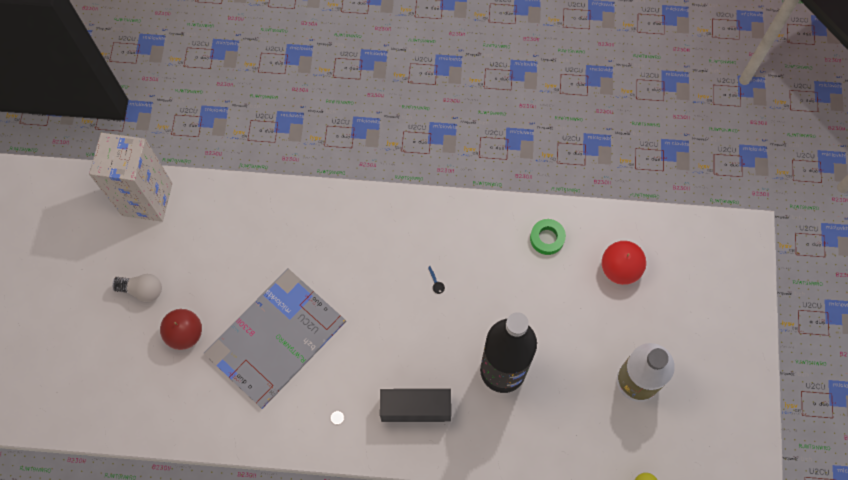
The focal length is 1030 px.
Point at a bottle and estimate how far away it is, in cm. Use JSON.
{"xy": [645, 372], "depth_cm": 156.1}
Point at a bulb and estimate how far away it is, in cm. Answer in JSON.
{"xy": [139, 286], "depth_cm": 170.3}
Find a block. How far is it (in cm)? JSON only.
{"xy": [415, 405], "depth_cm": 162.1}
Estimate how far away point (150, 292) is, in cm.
170.6
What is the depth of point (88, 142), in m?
2.71
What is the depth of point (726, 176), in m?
2.66
